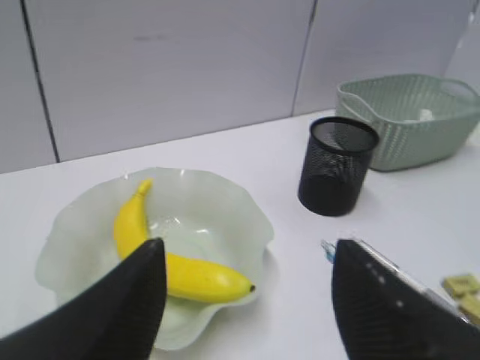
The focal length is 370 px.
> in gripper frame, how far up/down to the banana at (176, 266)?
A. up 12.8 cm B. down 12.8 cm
B
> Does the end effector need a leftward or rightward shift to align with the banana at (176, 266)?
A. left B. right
A
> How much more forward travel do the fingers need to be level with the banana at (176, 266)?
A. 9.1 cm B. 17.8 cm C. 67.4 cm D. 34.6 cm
B
